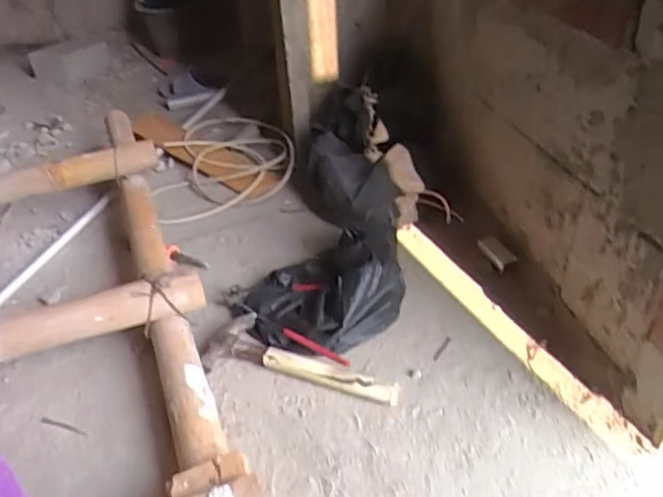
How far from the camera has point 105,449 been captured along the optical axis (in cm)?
75.0

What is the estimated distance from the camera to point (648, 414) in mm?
645

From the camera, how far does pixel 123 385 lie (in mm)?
828

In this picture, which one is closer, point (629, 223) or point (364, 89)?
point (629, 223)

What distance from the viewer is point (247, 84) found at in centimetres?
143.6

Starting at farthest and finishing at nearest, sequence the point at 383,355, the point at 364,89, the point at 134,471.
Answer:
the point at 364,89
the point at 383,355
the point at 134,471

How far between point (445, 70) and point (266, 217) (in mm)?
425

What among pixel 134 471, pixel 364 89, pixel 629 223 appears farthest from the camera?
pixel 364 89

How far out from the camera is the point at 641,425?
2.149 ft

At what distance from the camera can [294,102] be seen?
1.16 m

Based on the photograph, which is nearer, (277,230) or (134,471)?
(134,471)

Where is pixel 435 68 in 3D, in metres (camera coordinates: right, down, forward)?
(0.173, -0.301, 0.960)

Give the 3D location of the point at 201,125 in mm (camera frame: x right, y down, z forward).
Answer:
(-312, -295, 1382)

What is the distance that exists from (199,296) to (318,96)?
509mm

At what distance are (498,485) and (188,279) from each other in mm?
471

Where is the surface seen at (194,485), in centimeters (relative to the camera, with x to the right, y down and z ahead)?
(-14.0, 24.2, 58.9)

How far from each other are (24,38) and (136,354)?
1700 millimetres

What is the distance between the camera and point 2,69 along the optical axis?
1.91 meters

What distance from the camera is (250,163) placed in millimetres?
1225

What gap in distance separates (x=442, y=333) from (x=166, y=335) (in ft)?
1.28

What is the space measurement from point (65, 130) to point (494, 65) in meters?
1.12

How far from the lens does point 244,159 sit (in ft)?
4.09

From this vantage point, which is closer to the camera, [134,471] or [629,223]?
[629,223]
